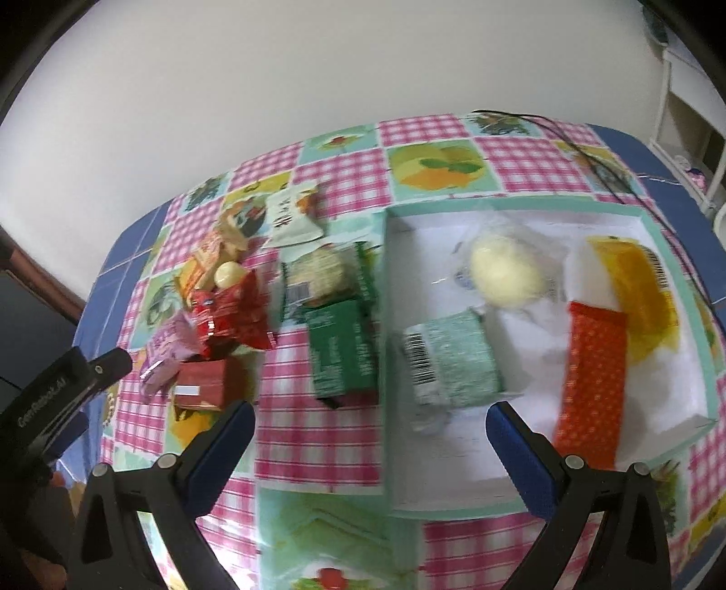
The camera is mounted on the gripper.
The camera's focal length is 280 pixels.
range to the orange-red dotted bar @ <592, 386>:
14.1 cm
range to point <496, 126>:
30.4 cm
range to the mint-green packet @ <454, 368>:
15.7 cm
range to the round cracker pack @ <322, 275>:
22.5 cm
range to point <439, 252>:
23.0 cm
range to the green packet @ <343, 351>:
18.2 cm
